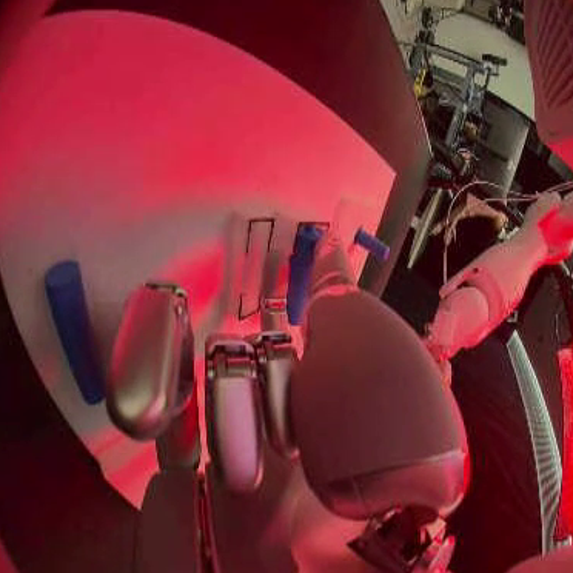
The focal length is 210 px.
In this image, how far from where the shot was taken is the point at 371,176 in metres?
0.221

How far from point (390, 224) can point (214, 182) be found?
0.370 metres

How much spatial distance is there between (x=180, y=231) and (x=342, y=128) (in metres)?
0.136

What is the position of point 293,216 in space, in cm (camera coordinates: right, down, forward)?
(0.5, -4.1, 14.9)

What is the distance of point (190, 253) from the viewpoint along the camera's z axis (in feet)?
0.330

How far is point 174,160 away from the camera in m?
0.077

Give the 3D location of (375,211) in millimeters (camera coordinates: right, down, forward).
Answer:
(125, -88, 274)

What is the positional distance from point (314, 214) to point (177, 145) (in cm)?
11.6

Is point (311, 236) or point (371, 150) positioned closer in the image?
point (311, 236)

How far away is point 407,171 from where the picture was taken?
0.328m

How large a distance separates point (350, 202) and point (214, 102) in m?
0.161

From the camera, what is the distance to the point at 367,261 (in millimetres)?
358

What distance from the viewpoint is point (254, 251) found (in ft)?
0.388

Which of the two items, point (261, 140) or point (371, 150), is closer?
point (261, 140)

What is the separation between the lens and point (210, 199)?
98 millimetres

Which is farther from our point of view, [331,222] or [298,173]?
[331,222]

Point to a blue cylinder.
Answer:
[73, 328]

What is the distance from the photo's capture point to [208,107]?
77mm
